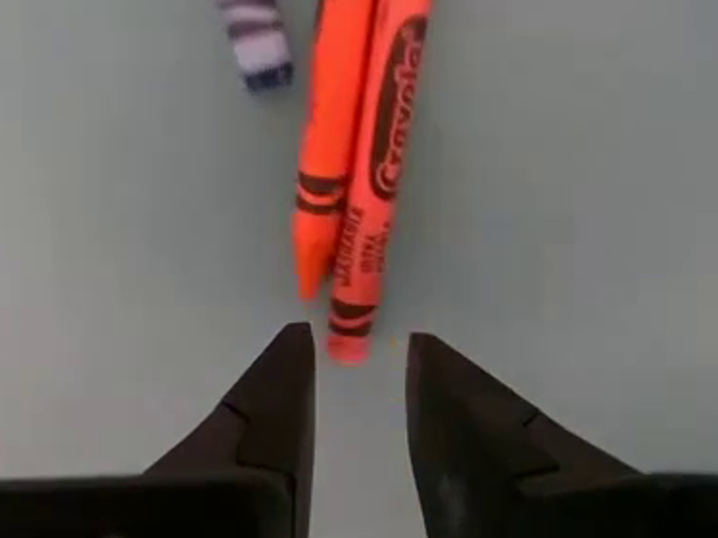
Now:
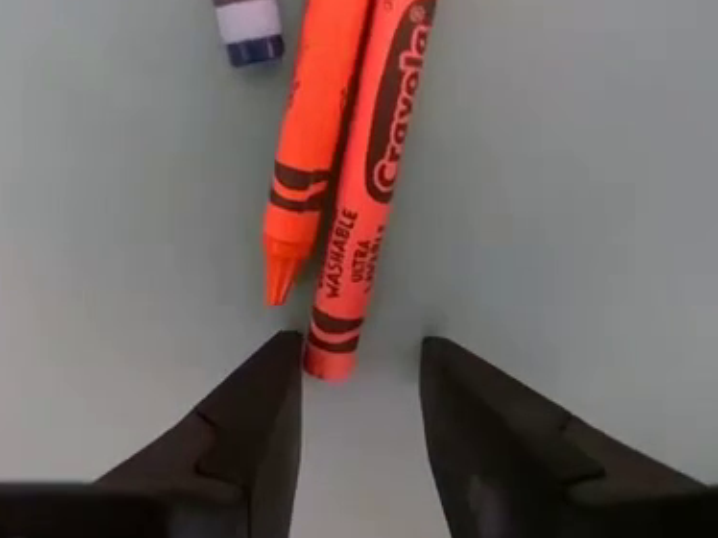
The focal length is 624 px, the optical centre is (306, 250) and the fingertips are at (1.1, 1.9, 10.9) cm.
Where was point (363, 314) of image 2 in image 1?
[374, 301]
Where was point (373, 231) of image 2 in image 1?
[379, 226]
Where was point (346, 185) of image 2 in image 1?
[354, 186]
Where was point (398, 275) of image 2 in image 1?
[406, 268]
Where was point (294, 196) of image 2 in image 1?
[320, 202]
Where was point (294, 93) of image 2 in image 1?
[313, 112]
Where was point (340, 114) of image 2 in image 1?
[351, 127]
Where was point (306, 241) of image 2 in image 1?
[330, 240]
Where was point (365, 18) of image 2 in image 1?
[366, 41]
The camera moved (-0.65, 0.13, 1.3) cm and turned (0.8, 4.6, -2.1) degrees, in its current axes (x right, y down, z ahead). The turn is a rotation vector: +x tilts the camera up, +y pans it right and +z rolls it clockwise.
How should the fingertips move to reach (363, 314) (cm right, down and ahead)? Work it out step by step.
In image 1: (374, 301)
Lens distortion: small
Corrected for the turn = (374, 301) rotated by (-0.8, -4.6, 2.1) degrees = (322, 311)
Parallax in x = 322 - 363 = -41 px
Pixels from centre = 322 - 306 = 16 px
Depth = (focal length * move right - pixels from centre * move ahead) / parallax = (624 * (-0.65) - 16 * 1.3) / (-41) = (-405.6 - 20.8) / (-41) = -426.4 / (-41) = 10.4 cm
Right of the camera = (x - centre x) * depth / focal length = (363 - 306) * 10.4 / 624 = 1.0 cm
Down from the camera = (y - centre y) * depth / focal length = (314 - 250) * 10.4 / 624 = 1.1 cm
From the fingertips = (right, down, depth) - fingertips = (1.0, 1.1, 10.4) - (1.1, 1.9, 10.9) = (-0.1, -0.8, -0.5) cm
Between the fingers? yes
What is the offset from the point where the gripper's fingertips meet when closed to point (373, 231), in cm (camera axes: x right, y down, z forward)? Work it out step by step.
In image 1: (379, 226)
Lens distortion: small
Corrected for the turn = (379, 226) rotated by (-0.8, -4.6, 2.1) degrees = (329, 237)
Parallax in x = 329 - 373 = -44 px
Pixels from centre = 329 - 306 = 23 px
Depth = (focal length * move right - pixels from centre * move ahead) / parallax = (624 * (-0.65) - 23 * 1.3) / (-44) = (-405.6 - 29.9) / (-44) = -435.5 / (-44) = 9.9 cm
Right of the camera = (x - centre x) * depth / focal length = (373 - 306) * 9.9 / 624 = 1.1 cm
Down from the camera = (y - centre y) * depth / focal length = (231 - 250) * 9.9 / 624 = -0.3 cm
From the fingertips = (right, down, depth) - fingertips = (1.1, -0.3, 9.9) - (1.1, 1.9, 10.9) = (0.0, -2.2, -1.0) cm
Between the fingers? no
